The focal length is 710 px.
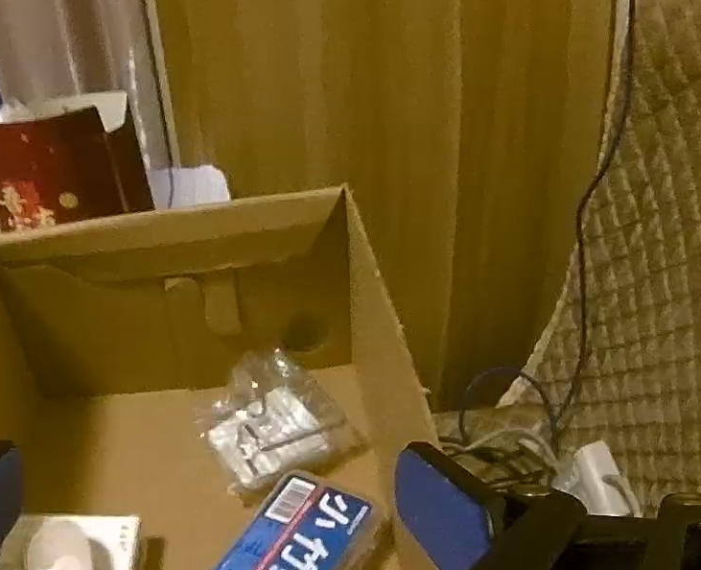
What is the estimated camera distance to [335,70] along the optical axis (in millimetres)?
682

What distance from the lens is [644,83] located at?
0.622 metres

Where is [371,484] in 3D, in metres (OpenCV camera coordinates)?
(0.014, 0.107, 0.381)

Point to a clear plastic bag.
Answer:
[275,424]

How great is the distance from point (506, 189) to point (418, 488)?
2.436ft

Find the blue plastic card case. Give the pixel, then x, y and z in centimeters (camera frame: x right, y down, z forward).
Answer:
(294, 554), at (-2.2, 12.1, 30.9)

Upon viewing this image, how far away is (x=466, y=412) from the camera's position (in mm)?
869

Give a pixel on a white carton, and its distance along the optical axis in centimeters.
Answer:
[69,563], 30.1 centimeters

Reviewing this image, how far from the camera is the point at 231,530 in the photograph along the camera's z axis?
0.359m

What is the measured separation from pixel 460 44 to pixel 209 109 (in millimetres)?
265

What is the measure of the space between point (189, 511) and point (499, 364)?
0.688 metres

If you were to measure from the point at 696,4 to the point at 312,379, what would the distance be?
1.544 feet

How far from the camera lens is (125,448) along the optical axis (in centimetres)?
40.2

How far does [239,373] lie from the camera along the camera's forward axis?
0.415 metres

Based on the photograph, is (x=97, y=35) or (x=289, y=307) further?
(x=97, y=35)

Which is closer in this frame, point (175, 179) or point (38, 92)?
point (175, 179)

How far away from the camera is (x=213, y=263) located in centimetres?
38.9

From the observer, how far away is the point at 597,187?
720 mm

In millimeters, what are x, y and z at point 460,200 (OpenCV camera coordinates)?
(127, -95, 814)

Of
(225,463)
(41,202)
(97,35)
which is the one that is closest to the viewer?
(225,463)
